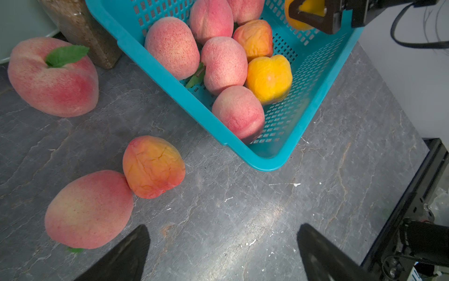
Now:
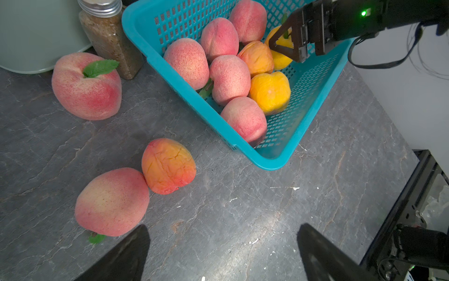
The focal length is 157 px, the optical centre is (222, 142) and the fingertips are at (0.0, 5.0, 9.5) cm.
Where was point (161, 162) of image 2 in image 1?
[142, 164]
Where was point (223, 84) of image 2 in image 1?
[216, 71]
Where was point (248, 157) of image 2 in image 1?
[242, 157]
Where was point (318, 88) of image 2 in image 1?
[323, 73]
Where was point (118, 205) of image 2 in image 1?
[93, 216]
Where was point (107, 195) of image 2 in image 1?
[79, 205]
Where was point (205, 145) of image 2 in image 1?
[197, 141]
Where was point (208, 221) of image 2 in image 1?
[202, 223]
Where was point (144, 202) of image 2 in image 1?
[126, 209]
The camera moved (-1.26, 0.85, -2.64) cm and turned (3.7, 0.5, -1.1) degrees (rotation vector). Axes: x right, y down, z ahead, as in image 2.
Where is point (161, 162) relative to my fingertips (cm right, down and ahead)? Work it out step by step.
In image 1: (142, 164)
Lens distortion: small
With the camera's turn undone = (142, 164) rotated by (-3.7, -0.5, 1.1) degrees = (139, 173)
Parallax in x = 139 - 161 = -22 px
Pixels from centre = 139 - 222 = -83 px
Depth = (focal length × move right - pixels from centre × move ahead) / parallax = (157 × (-1.26) - (-83) × (-2.64)) / (-22) = (-197.82 - 219.12) / (-22) = -416.94 / (-22) = 19.0 cm
Right of the camera ≈ -7.5 cm
Down from the camera ≈ 2.3 cm
Offset = (right, down, depth) - fingertips = (-7.5, 2.3, 19.0) - (0.0, 5.0, 9.5) = (-7.5, -2.7, 9.5) cm
If I closed now, would that point be between the fingertips? no
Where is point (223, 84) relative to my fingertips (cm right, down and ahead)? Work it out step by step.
In image 1: (216, 71)
Lens distortion: small
With the camera's turn undone = (216, 71) rotated by (-3.7, -0.5, 1.1) degrees = (216, 83)
Parallax in x = 216 - 223 = -7 px, too small to triangulate
Estimated depth ≈ 24.9 cm
Right of the camera ≈ 0.1 cm
Down from the camera ≈ -8.6 cm
Offset = (right, down, depth) - fingertips = (0.1, -8.6, 24.9) - (0.0, 5.0, 9.5) = (0.1, -13.6, 15.4) cm
If I closed now, would that point be between the fingertips? no
